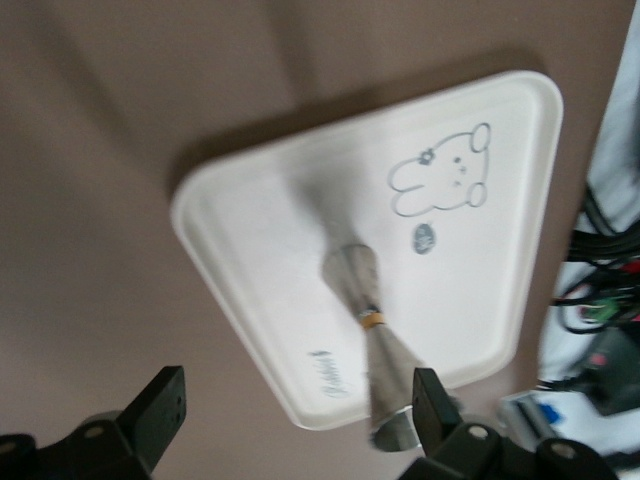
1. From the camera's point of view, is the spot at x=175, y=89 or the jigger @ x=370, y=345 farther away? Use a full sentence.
Of the pair the jigger @ x=370, y=345 and the spot at x=175, y=89, the one farther out is the jigger @ x=370, y=345.
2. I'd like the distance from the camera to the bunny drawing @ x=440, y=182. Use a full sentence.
Measured from the camera, the bunny drawing @ x=440, y=182 is 238 mm away.
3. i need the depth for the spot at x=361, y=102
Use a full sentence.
By my estimate, the spot at x=361, y=102 is 195 mm from the camera.
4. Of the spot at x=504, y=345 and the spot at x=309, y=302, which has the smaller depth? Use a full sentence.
Comparing the spot at x=504, y=345 and the spot at x=309, y=302, the smaller distance from the camera belongs to the spot at x=309, y=302.
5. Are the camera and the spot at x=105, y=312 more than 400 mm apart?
No
